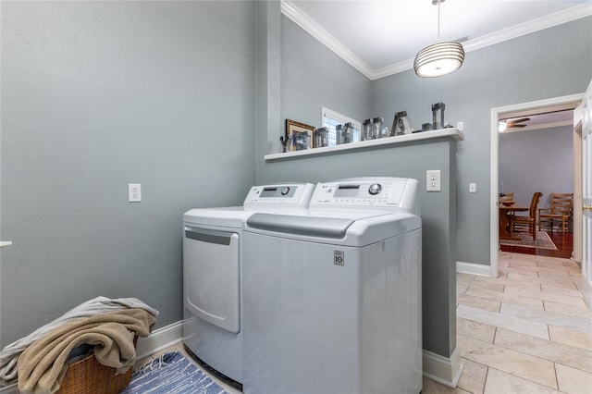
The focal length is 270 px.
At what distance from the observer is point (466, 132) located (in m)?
3.39

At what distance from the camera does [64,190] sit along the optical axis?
141 cm

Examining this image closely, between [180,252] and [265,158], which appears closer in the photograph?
[180,252]

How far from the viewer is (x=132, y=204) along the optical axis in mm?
1666

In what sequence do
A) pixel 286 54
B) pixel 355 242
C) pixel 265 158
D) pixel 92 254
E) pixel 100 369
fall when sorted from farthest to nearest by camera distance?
pixel 286 54 → pixel 265 158 → pixel 92 254 → pixel 100 369 → pixel 355 242

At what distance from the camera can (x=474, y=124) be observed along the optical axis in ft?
11.0

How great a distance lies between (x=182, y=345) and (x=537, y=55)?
453 centimetres

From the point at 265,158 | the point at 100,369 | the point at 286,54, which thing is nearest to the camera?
the point at 100,369

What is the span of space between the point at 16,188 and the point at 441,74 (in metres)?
3.43

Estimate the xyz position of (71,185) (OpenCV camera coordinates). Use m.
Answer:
(-1.22, -0.06, 1.44)

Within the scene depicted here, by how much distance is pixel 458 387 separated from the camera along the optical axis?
1.40m

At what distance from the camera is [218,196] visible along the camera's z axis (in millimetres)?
2168

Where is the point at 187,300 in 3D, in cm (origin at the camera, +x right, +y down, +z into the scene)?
(-69, 65, 167)

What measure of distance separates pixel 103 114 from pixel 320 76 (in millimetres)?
2500

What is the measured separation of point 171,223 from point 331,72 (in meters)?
2.80

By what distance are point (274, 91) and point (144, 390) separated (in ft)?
7.74

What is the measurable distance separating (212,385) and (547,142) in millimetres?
9458

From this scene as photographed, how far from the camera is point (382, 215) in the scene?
3.69 feet

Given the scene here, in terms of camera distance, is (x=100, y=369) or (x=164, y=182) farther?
(x=164, y=182)

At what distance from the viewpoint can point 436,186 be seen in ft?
4.66

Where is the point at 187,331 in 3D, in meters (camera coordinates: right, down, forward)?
(-0.70, 0.87, 1.71)

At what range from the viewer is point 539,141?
23.6 feet

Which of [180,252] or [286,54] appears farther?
[286,54]
